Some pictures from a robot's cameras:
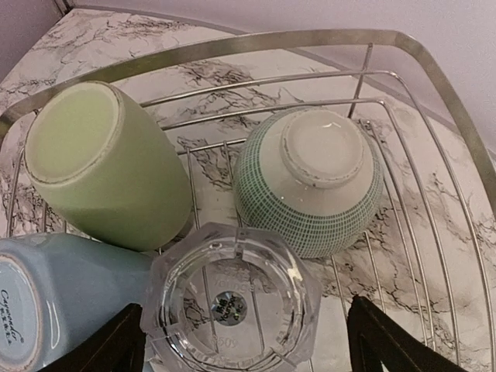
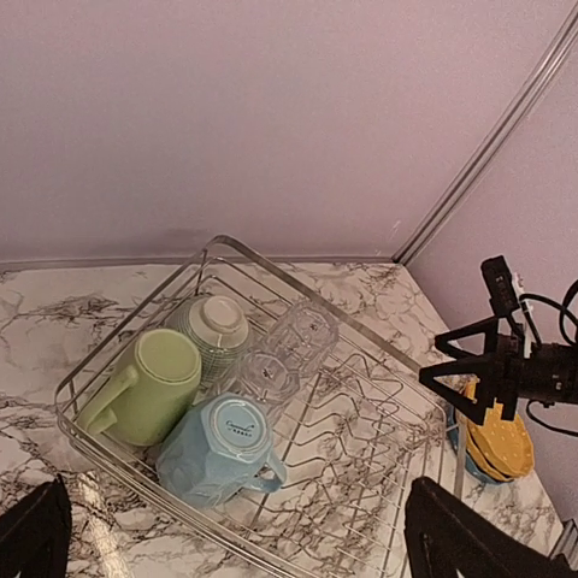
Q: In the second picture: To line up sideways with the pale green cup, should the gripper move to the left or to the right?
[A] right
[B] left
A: B
